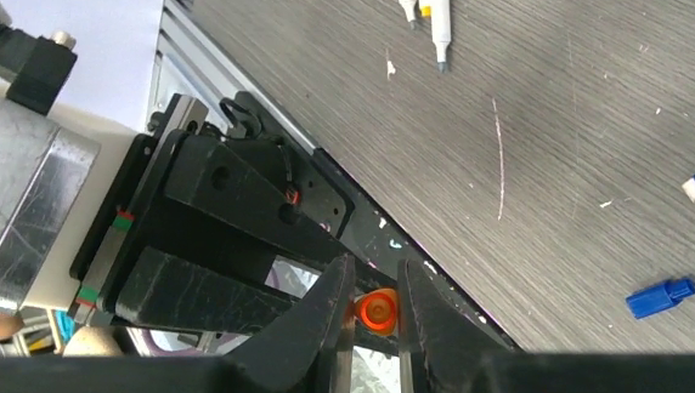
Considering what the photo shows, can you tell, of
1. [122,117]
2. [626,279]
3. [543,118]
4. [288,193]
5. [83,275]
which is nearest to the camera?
[83,275]

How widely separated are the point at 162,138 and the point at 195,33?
1.630ft

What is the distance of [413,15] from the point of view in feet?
1.219

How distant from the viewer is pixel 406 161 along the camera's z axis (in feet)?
1.314

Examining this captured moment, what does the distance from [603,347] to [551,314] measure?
36mm

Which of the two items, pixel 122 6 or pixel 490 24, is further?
pixel 122 6

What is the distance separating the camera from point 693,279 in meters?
0.257

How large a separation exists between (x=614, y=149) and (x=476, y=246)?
0.379 ft

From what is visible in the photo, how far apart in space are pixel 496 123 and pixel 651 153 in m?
0.098

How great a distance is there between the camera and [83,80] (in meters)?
0.676

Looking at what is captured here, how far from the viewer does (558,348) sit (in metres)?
0.321

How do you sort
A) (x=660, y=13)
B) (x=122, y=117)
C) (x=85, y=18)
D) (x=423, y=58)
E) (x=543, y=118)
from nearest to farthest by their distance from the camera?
1. (x=660, y=13)
2. (x=543, y=118)
3. (x=423, y=58)
4. (x=85, y=18)
5. (x=122, y=117)

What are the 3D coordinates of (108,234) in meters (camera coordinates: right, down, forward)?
(-0.072, 0.012, 0.164)

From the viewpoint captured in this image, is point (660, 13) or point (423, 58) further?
point (423, 58)

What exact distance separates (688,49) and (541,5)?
0.087 meters

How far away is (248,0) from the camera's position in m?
0.535

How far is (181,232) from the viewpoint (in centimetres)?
17.4

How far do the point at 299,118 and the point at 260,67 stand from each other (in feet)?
0.265

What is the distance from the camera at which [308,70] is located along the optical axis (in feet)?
1.565

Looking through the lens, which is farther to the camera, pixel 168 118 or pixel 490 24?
pixel 490 24

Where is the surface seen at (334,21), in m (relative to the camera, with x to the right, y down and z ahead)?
(-0.010, -0.146, 0.442)

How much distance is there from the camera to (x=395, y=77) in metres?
0.398

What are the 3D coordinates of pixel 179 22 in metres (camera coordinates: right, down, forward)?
(-0.202, -0.210, 0.653)
